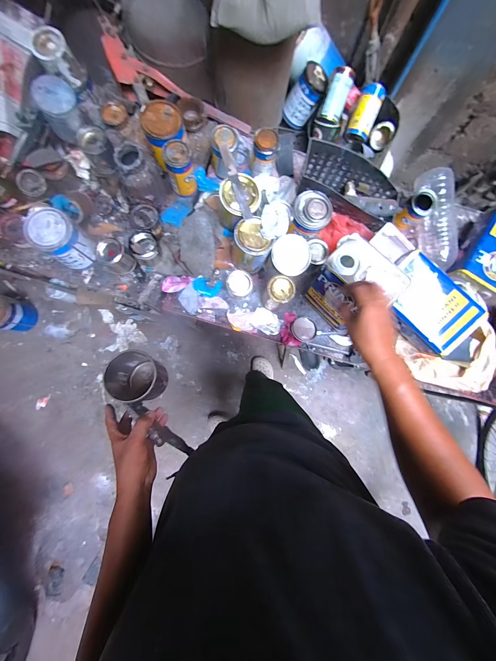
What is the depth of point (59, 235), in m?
0.592
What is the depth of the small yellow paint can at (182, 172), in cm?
69.2
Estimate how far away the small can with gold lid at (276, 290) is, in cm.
71.8
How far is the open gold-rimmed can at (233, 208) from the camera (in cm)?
70.4
